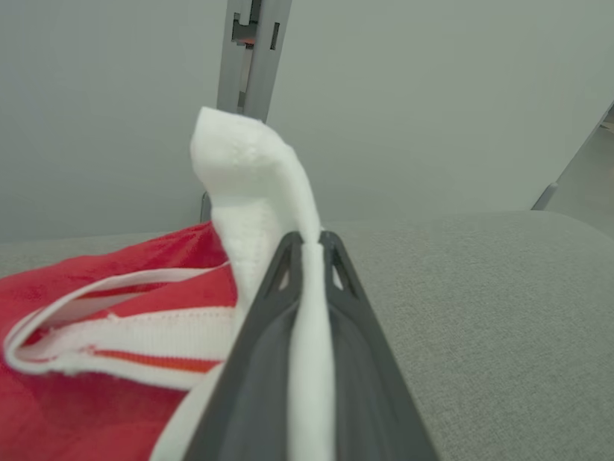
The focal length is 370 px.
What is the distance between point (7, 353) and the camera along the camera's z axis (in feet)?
0.602

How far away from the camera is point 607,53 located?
0.804m

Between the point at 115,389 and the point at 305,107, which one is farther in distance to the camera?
the point at 305,107

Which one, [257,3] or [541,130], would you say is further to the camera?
[541,130]

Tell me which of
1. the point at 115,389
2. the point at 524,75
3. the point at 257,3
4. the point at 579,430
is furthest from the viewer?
the point at 524,75

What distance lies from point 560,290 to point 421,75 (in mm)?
422

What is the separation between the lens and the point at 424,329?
281 mm

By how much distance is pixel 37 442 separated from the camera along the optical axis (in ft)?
0.532

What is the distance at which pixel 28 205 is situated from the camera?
0.489 m

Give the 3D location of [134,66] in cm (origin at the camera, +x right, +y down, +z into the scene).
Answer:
(-21.3, -20.3, 43.9)

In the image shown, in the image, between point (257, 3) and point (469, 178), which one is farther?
point (469, 178)

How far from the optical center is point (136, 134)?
49.2 cm

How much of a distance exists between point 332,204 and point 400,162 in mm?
162

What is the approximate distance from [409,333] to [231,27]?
1.391 feet

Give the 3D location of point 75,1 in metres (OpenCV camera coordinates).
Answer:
(-0.250, -0.248, 0.375)

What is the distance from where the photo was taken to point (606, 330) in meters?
0.345

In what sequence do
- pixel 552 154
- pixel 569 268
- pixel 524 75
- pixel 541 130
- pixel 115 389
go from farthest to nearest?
pixel 552 154 → pixel 541 130 → pixel 524 75 → pixel 569 268 → pixel 115 389

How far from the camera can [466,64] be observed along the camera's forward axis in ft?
2.159

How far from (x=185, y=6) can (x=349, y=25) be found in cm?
23.2

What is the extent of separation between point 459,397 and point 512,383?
5.2 cm

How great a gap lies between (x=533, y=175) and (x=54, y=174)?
3.604 ft

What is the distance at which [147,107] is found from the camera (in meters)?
0.477

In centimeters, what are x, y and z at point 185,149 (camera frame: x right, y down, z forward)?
(-18.1, -12.1, 53.8)
